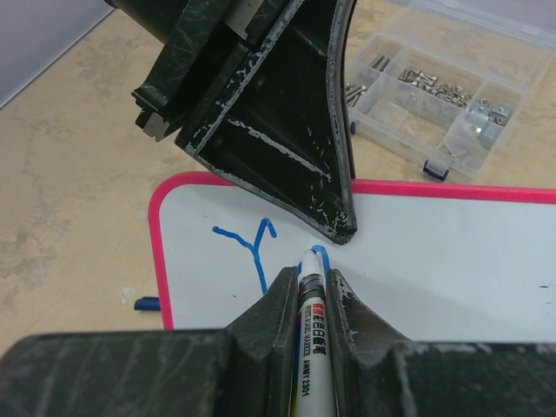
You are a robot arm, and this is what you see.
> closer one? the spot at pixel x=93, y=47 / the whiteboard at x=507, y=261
It looks like the whiteboard at x=507, y=261 is nearer.
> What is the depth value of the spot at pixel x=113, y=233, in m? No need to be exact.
It's roughly 0.44 m from the lens.
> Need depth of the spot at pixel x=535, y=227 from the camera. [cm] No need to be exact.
The depth is 16 cm.
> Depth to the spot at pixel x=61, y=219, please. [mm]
460 mm or so.
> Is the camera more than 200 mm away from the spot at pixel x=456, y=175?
Yes
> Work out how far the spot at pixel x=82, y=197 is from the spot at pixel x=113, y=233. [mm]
My estimate is 68 mm.
